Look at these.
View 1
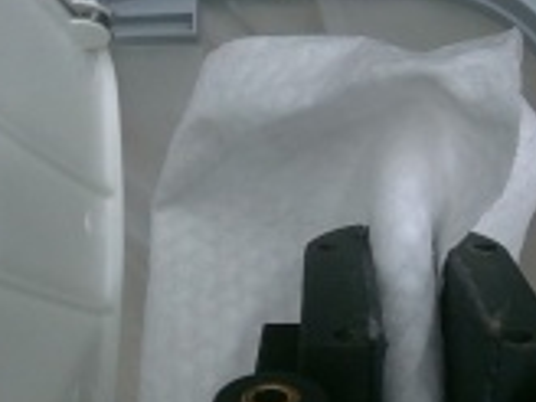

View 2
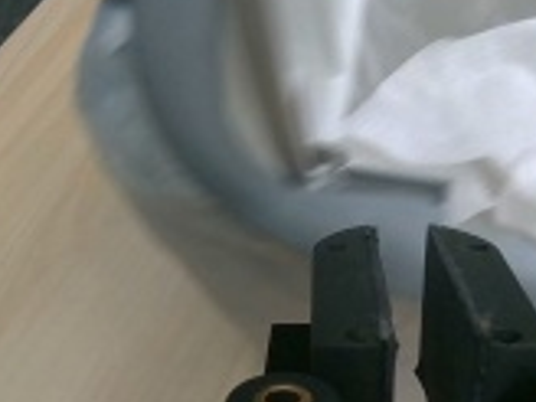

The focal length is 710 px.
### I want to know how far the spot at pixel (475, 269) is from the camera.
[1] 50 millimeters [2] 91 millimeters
[2]

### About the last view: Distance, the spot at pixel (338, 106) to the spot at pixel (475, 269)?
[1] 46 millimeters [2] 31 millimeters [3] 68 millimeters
[3]

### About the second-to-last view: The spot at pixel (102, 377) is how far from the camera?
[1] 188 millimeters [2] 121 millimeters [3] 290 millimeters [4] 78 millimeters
[1]

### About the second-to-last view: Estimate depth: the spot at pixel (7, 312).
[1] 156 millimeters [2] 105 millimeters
[1]

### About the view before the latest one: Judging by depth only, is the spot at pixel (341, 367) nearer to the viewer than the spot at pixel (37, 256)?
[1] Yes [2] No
[1]

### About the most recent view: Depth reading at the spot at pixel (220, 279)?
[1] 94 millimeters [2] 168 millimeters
[2]

